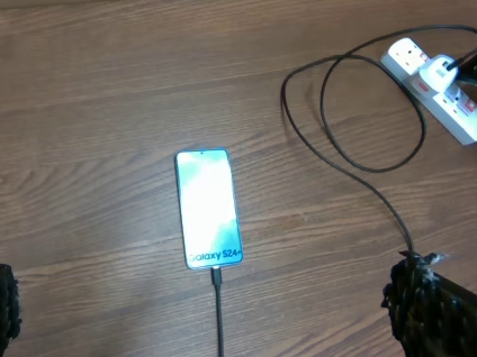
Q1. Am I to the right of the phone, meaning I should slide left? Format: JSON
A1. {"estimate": false}

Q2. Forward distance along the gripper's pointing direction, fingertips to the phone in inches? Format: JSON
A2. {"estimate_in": 14.0}

